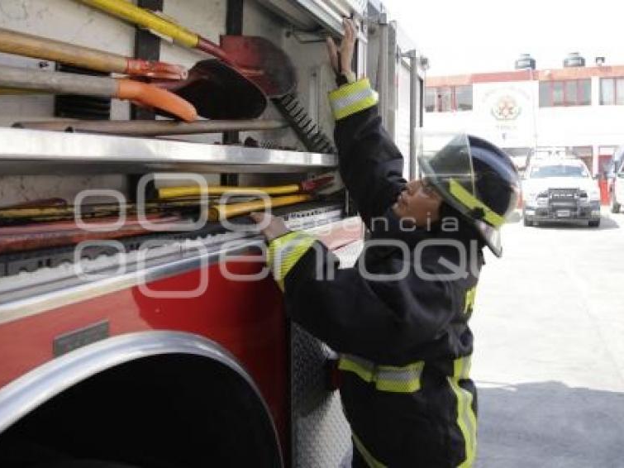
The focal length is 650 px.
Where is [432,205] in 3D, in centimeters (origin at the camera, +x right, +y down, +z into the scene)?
(38, -9, 201)

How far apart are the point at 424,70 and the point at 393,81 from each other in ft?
4.53

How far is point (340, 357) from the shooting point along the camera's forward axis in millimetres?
2116

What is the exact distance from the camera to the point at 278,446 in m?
1.82

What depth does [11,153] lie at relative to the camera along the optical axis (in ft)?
3.35

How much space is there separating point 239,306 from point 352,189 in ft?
3.31

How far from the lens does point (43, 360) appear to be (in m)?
1.09

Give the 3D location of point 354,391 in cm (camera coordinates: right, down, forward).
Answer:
(13, 50, 204)

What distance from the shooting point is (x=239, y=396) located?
1704mm

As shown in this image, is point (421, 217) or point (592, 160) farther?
point (592, 160)

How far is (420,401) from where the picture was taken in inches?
75.5

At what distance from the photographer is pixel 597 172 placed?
94.7ft

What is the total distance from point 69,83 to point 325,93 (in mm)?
1675

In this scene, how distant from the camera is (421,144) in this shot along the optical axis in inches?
155

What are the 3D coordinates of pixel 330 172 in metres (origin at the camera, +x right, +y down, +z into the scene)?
(0.08, -0.28, 2.90)

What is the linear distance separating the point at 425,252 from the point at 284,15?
4.82 feet

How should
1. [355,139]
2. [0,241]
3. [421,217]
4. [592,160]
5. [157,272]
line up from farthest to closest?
[592,160] → [355,139] → [421,217] → [157,272] → [0,241]

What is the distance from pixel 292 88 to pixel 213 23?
41cm

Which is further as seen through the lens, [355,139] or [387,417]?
[355,139]

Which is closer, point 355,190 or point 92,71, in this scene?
point 92,71

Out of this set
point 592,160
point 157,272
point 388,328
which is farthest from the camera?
point 592,160

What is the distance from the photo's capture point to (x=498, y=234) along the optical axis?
2123mm

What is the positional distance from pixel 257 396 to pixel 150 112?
1.09 m
